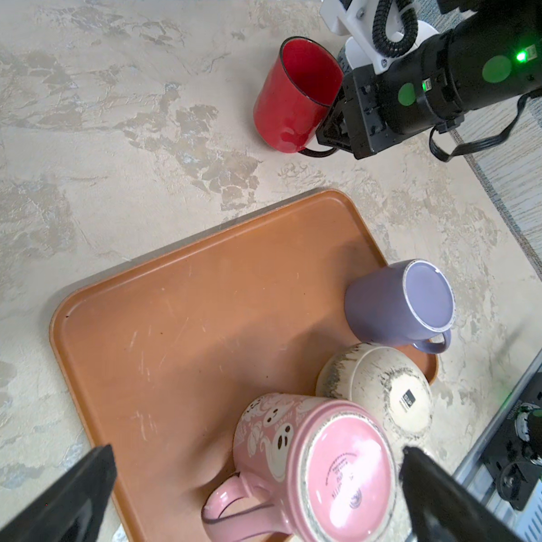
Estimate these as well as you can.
Q1. Ranking the objects by how close they appear to the image's bottom edge, closest first, does the red mug near (299, 96) rank above the pink mug near (315, 464)?
A1. no

Q2. Under the rule 'ignore the red mug near (299, 96) unless it is the nearer of it and the pink mug near (315, 464) to the lens', is the red mug near (299, 96) ignored?
A2. yes

